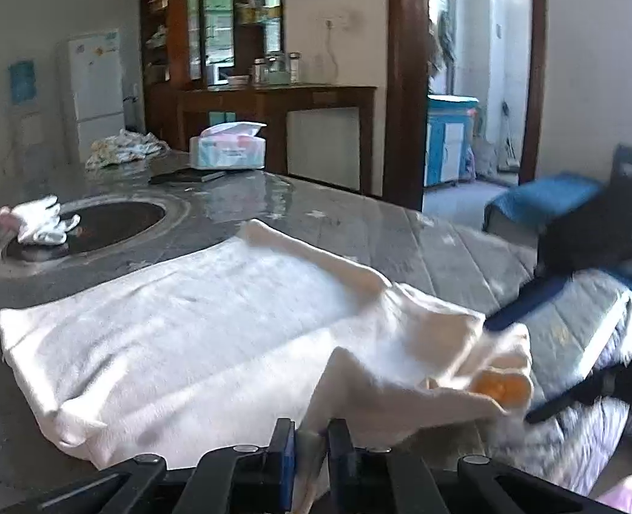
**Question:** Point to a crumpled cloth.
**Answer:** (123,149)

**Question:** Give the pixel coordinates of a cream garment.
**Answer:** (211,331)

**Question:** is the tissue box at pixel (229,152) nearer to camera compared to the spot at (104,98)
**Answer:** Yes.

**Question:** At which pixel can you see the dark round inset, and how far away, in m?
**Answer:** (114,222), 0.57 meters

